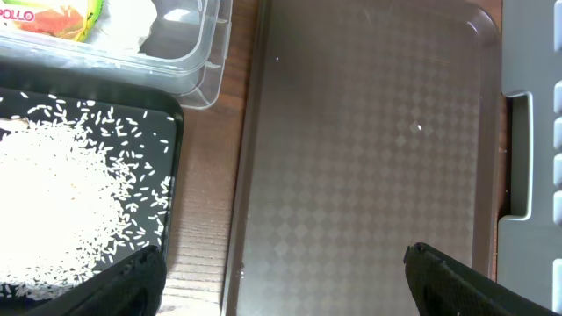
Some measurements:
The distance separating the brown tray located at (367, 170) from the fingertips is twenty-three centimetres.
